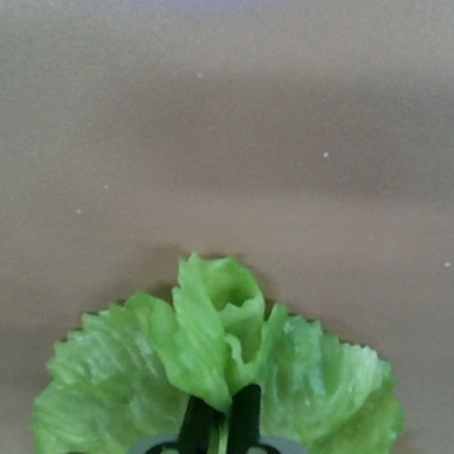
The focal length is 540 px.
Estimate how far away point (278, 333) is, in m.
0.156
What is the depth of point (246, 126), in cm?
13.8
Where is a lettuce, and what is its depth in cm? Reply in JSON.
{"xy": [142, 355], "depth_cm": 15.7}
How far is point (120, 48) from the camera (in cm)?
13.0
